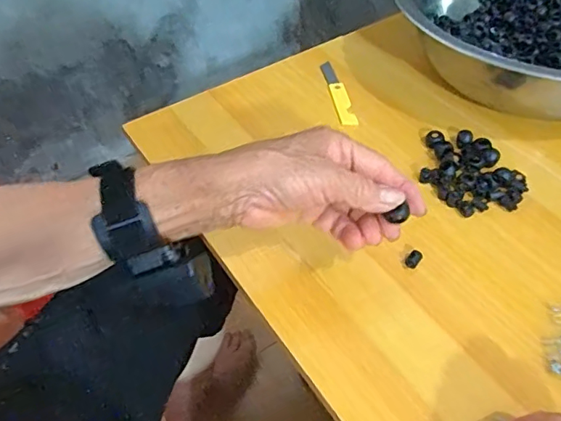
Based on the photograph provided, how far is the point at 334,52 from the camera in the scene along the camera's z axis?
593 millimetres

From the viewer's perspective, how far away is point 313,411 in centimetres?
79.9

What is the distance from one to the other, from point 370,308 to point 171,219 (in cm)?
16.6

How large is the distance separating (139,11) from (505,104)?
784mm

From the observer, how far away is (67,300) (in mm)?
457

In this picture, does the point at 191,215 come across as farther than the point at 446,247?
No

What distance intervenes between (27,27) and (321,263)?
0.854 metres

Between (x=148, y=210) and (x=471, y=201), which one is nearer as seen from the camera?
(x=148, y=210)

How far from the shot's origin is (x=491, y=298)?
1.211 feet

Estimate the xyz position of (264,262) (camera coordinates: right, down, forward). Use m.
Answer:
(-0.013, 0.042, 0.398)

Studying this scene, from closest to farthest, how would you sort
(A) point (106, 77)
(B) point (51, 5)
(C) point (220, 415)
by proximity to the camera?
(C) point (220, 415) → (B) point (51, 5) → (A) point (106, 77)

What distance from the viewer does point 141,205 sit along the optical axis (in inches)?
11.96

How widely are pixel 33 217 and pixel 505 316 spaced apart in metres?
0.331

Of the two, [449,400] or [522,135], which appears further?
[522,135]

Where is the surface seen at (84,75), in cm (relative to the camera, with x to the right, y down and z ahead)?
(-42.9, -29.5, 107.9)

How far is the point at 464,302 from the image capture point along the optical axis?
1.206ft

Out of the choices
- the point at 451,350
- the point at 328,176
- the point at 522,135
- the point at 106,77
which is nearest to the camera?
the point at 328,176

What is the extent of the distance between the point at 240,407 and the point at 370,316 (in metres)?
0.518

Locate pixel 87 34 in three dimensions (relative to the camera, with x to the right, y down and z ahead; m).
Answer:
(-0.392, -0.357, 1.001)

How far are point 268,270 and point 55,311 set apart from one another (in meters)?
0.207

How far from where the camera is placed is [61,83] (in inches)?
42.19

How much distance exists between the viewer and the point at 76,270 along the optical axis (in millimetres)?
314

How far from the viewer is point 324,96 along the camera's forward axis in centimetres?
53.4
